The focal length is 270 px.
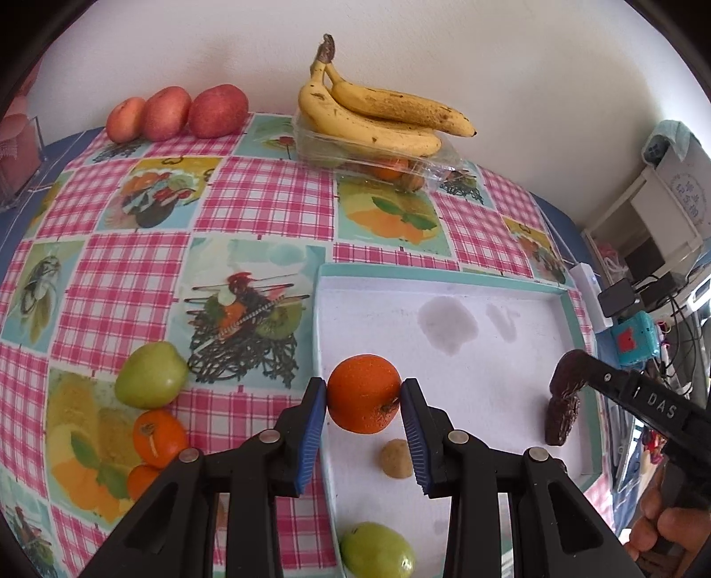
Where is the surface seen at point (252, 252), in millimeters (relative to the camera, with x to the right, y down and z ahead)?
(-85, -48, 199)

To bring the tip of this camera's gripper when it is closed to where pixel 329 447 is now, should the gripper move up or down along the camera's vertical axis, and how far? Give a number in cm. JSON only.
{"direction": "down", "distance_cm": 5.0}

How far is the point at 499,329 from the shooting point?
23.6cm

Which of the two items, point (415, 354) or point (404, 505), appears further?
point (415, 354)

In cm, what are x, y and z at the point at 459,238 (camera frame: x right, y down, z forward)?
(10.7, -8.1, 27.2)

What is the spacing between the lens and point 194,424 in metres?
0.139

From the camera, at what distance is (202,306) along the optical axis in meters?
0.173

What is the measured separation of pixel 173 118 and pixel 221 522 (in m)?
0.404

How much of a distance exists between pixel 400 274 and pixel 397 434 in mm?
115

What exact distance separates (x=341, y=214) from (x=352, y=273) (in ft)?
0.260

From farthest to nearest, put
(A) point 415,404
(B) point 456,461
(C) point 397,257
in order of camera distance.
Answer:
1. (C) point 397,257
2. (A) point 415,404
3. (B) point 456,461

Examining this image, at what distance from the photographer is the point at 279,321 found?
0.611 feet

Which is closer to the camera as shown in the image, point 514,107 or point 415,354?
point 415,354

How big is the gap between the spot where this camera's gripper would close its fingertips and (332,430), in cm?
5.3

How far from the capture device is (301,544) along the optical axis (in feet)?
0.405

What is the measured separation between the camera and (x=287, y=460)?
0.221 ft

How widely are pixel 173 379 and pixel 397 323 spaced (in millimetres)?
160

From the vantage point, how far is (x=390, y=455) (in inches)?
5.78

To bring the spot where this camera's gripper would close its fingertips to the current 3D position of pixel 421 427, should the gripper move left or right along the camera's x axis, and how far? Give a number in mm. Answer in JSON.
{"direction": "right", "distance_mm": 19}

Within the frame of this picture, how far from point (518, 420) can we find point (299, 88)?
47.7 cm

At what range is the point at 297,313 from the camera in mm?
193

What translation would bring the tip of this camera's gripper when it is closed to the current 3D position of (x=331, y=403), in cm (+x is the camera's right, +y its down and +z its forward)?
(-1.2, 0.4, -1.8)

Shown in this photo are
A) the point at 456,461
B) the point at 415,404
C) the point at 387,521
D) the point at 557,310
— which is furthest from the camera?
the point at 557,310

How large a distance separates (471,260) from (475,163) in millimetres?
267

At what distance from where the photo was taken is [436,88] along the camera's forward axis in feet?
0.930

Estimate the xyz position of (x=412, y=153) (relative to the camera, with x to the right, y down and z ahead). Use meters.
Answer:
(0.054, -0.167, 0.246)

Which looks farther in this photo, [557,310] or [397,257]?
[557,310]
